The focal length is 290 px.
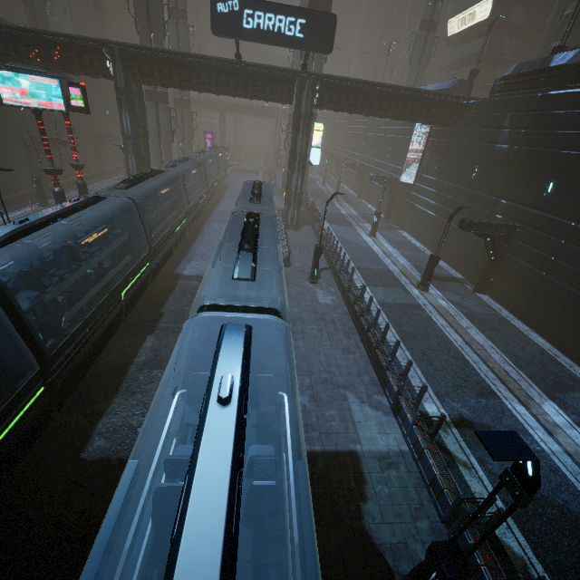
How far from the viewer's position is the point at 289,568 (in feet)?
14.6

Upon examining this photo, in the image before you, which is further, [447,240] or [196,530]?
[447,240]

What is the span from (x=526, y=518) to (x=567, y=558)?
3.08ft

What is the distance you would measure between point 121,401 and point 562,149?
80.8ft

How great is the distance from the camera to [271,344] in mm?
6742

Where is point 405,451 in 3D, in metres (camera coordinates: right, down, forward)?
(3.67, 5.13, 9.20)

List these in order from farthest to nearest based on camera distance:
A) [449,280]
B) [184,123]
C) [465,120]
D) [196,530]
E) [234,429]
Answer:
[184,123]
[465,120]
[449,280]
[234,429]
[196,530]

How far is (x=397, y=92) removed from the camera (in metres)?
22.2

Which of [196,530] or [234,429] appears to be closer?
[196,530]

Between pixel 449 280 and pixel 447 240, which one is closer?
pixel 449 280

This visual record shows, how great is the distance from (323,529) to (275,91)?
25578 mm

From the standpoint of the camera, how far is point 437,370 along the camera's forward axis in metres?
12.7

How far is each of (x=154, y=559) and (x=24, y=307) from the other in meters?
7.94

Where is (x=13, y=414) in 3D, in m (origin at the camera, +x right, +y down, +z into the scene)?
(-6.76, 3.04, 7.08)

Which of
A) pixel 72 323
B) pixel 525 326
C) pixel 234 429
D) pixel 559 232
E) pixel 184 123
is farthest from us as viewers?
pixel 184 123

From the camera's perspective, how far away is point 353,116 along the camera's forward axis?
53188 millimetres

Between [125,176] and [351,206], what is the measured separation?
104 feet

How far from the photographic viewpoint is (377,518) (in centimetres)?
749

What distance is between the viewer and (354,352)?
518 inches

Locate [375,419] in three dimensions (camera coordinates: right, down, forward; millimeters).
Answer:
(2997, 4519, 10148)

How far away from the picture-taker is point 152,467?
15.0ft

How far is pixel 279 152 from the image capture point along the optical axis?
65.0 metres

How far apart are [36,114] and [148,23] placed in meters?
19.9
